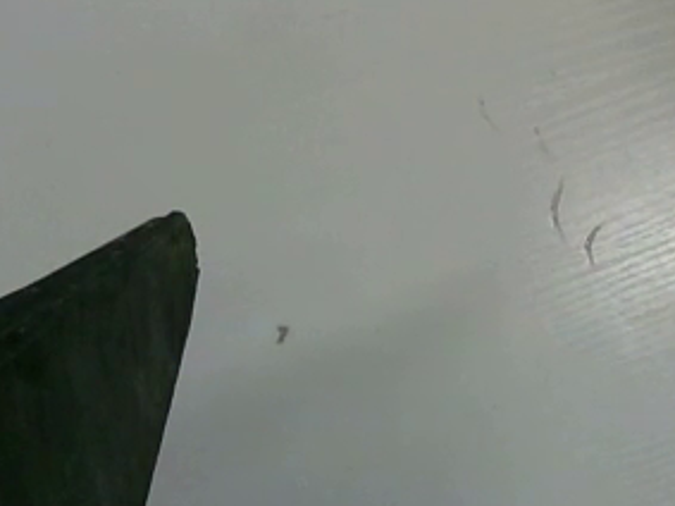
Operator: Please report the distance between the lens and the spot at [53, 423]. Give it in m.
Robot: Around 0.110 m
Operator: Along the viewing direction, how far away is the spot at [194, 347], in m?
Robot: Around 0.321 m
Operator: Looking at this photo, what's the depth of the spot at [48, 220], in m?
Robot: Around 0.330 m
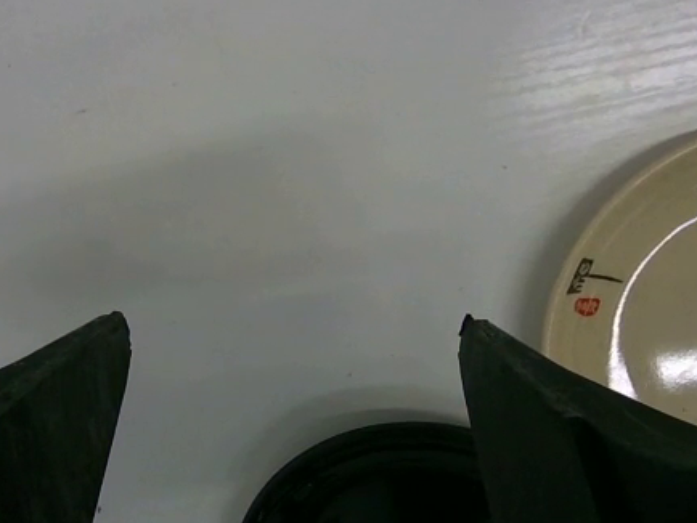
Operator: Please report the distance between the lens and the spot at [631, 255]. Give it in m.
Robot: Around 0.214 m
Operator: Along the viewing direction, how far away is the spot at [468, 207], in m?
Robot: Around 0.223 m
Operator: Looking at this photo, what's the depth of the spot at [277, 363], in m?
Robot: Around 0.244 m
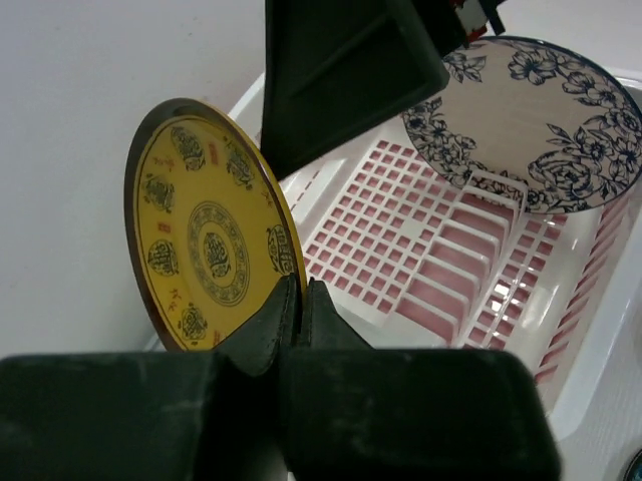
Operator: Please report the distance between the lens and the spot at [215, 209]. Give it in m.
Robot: Around 0.197 m
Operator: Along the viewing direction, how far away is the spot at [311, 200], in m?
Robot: Around 0.508 m
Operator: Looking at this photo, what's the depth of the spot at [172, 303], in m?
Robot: Around 0.232 m
